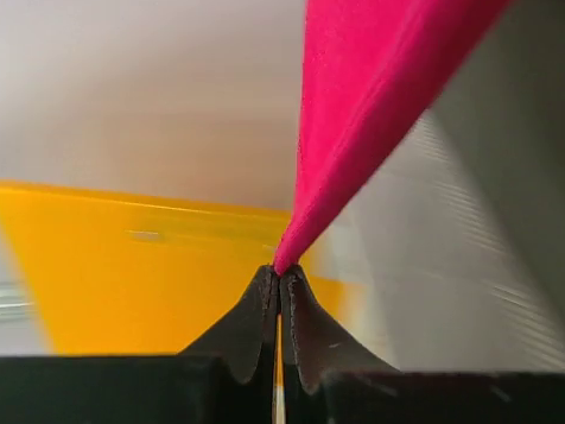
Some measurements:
Comparing how far the spot at pixel [153, 64] and the spot at pixel [129, 166] are from the camera, the nearer is the spot at pixel [153, 64].
The camera is separated from the spot at pixel [363, 232] by 26 centimeters.
distance from the spot at pixel [96, 73] to the spot at pixel [129, 166] is roughly 9 centimeters
Taking depth into account, the spot at pixel [69, 245] and the spot at pixel [255, 52] are 20 centimeters apart.
Relative to the camera, the spot at pixel [69, 245] sits at a depth of 33 centimeters.
The spot at pixel [96, 73] sits 35 centimeters from the camera.
The distance of the spot at pixel [363, 232] from the spot at pixel [153, 64] is about 21 centimeters.
The spot at pixel [255, 52] is at a depth of 36 centimeters.
